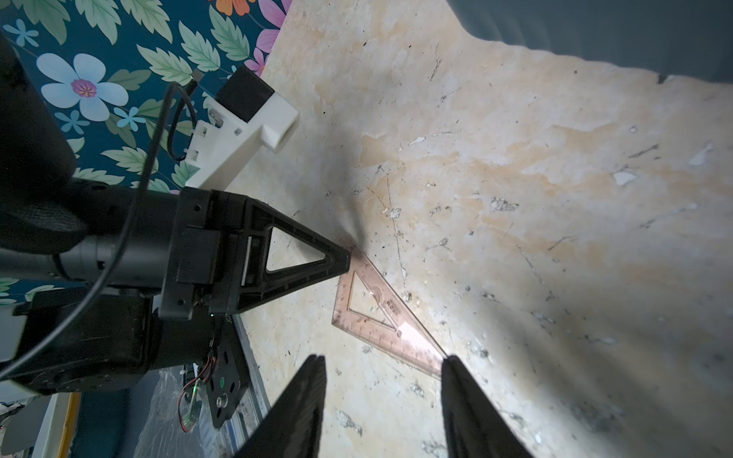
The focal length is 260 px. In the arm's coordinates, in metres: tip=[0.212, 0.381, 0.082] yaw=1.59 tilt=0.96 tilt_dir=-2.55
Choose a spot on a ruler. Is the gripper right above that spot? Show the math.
Ruler: at (398, 334)
Going straight down, the gripper lands at: (455, 348)
Offset right in the image ≈ -0.040 m
Offset up in the image ≈ 0.004 m
Image right, in the arm's axes = (cos(yaw), sin(yaw)) = (cos(1.59), sin(1.59)) = (-0.019, 1.000)
Image up, in the arm's axes = (-sin(yaw), cos(yaw)) = (-1.000, -0.019)
Move = offset right · image right + offset up · image up = -0.040 · (-0.019, 1.000) + 0.004 · (-1.000, -0.019) = (-0.003, -0.040) m
New position = tip + move = (0.212, 0.381) + (-0.003, -0.040) = (0.209, 0.341) m
Distance to move = √((-0.003)² + (-0.040)²) = 0.040 m
Lined up (within 0.02 m)? 0.040 ≥ 0.02, so no
